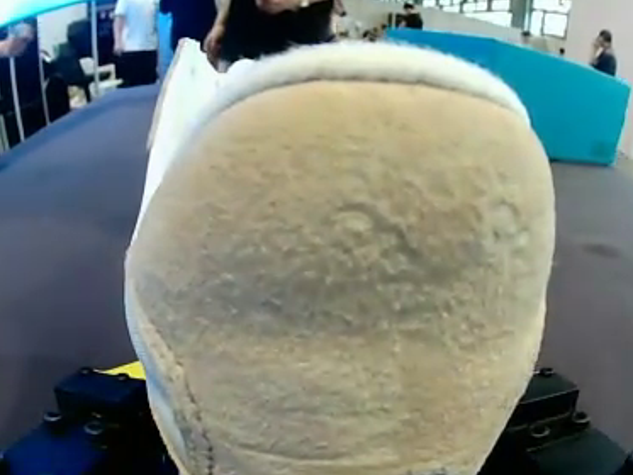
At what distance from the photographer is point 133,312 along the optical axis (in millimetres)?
53

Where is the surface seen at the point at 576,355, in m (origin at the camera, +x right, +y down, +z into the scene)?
(0.129, 0.061, 0.137)

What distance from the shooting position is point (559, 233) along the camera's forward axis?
9.35 inches

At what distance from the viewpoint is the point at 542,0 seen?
4138 mm

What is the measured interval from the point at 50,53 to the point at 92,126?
11.044ft

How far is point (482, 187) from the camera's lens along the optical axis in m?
0.043

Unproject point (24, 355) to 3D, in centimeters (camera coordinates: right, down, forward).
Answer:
(-13.9, 5.8, 12.1)

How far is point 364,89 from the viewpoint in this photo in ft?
0.141

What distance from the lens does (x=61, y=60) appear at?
7.858 ft

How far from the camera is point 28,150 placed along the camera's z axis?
1.230 feet

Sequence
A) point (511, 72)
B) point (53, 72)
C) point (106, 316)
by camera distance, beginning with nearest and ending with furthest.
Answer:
point (106, 316) < point (511, 72) < point (53, 72)

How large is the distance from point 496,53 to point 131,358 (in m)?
0.414

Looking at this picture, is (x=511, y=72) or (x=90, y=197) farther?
(x=511, y=72)

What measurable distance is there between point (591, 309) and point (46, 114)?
3.495 metres

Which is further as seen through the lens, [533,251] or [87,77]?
[87,77]

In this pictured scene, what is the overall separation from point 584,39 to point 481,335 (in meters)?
6.198

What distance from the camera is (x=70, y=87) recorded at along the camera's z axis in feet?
9.013

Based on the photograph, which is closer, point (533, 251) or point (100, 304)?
point (533, 251)

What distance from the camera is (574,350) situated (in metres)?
0.140

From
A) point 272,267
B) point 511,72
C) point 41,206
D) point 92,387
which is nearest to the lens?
point 272,267

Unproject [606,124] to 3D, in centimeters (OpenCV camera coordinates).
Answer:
(43.1, -16.2, 38.0)

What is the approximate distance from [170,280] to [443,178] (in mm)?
40

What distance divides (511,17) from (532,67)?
21.107 ft
